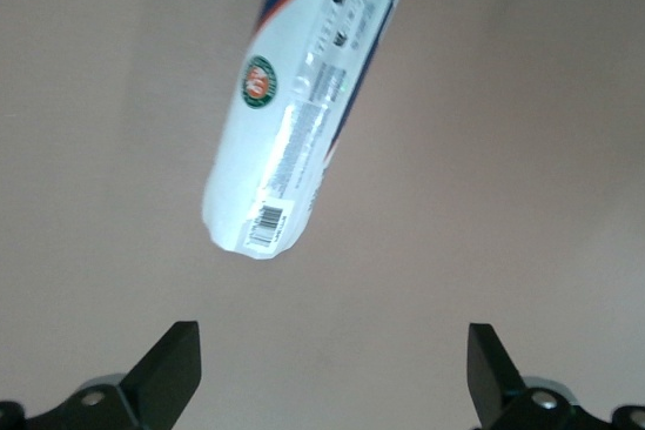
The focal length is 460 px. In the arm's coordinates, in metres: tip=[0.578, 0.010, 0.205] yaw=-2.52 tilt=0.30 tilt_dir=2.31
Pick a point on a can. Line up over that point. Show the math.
Can: at (301, 91)
Where the gripper would land: (339, 160)
Offset right in the picture ~ -0.018 m
Offset up in the picture ~ 0.069 m
Picture right, in the arm's axes = (cos(yaw), sin(yaw)) = (cos(-2.52), sin(-2.52)) = (-0.813, -0.582)
Picture up, in the arm's axes = (-sin(yaw), cos(yaw)) = (0.582, -0.813)
Move = offset right * picture right + offset up * picture up = -0.018 * (-0.813, -0.582) + 0.069 * (0.582, -0.813) = (0.055, -0.046) m
Goal = tip + move = (0.578, 0.010) + (0.055, -0.046) = (0.633, -0.036) m
Distance to move = sqrt(0.055**2 + (-0.046)**2) = 0.072 m
Lined up already (within 0.02 m)? 0.072 >= 0.02, so no
